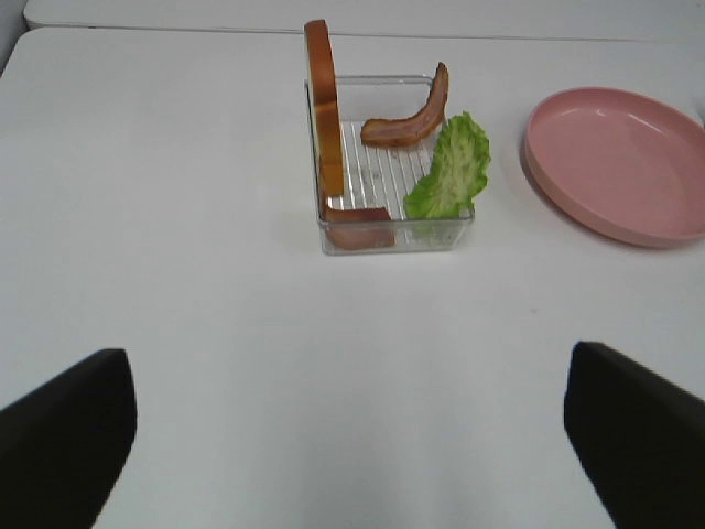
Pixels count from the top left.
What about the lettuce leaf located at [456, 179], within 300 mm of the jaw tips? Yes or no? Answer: no
